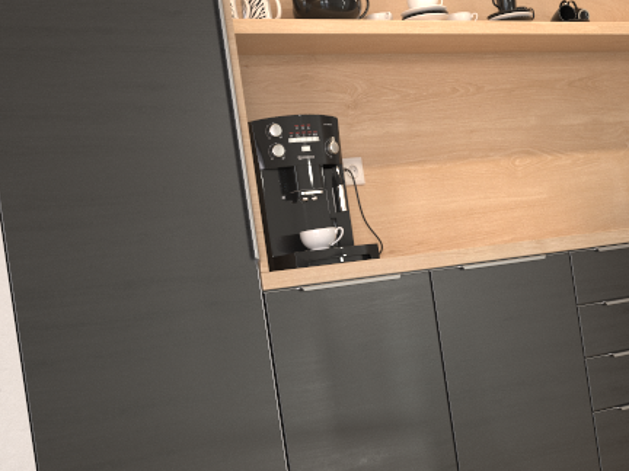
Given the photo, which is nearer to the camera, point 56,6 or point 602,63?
point 56,6

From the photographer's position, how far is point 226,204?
3080mm

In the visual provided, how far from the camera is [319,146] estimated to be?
3.37 metres

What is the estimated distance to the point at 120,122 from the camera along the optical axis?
9.74 ft

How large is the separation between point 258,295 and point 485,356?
702mm

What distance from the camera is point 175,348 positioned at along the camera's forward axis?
2.97m

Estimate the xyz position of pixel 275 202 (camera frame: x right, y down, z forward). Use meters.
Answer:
(-0.10, -0.08, 3.32)

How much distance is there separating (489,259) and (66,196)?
1.19 m

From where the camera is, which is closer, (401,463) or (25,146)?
(25,146)

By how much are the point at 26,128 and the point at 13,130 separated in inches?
1.1

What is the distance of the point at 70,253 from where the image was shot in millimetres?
2867

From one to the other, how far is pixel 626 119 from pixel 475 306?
1.53 m

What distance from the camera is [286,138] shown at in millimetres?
3320

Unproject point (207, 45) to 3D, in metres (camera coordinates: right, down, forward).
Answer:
(-0.25, -0.45, 3.11)

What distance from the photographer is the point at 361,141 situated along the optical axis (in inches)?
158

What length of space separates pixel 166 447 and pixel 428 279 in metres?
0.85

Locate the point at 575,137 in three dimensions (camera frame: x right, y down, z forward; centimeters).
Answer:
(92, -35, 450)

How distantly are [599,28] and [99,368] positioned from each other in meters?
2.22

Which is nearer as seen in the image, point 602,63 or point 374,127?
point 374,127

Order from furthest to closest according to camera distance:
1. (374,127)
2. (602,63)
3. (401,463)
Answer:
(602,63) > (374,127) > (401,463)

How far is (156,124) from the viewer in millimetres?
3013

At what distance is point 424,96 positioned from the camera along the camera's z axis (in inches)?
164

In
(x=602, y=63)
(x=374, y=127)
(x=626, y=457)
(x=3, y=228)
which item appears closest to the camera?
(x=3, y=228)
